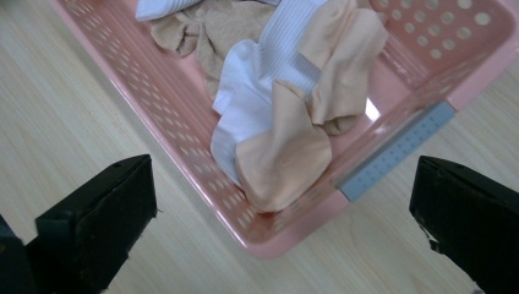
Along the camera's viewing axis, the beige cloth located at [283, 158] is 203 millimeters out.
The picture puts the basket located at [451, 48] at a depth of 195 millimeters.
Based on the photo, the length of the beige sock located at [339, 93] is estimated at 93 millimeters.
The distance between the camera and the beige sock located at [339, 93] comes out to 207 millimeters.
